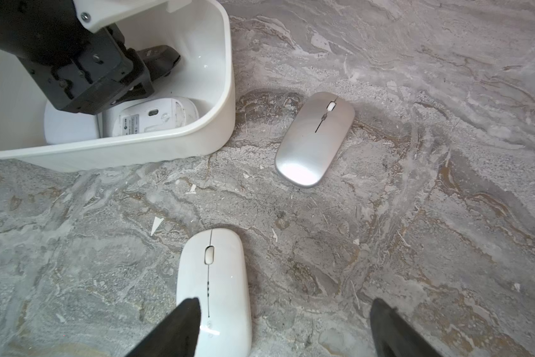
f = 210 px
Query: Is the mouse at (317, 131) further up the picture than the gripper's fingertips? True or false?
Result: True
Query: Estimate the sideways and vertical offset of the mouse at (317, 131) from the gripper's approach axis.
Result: Right: 32 mm, up: 38 mm
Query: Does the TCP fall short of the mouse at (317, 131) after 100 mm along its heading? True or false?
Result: True
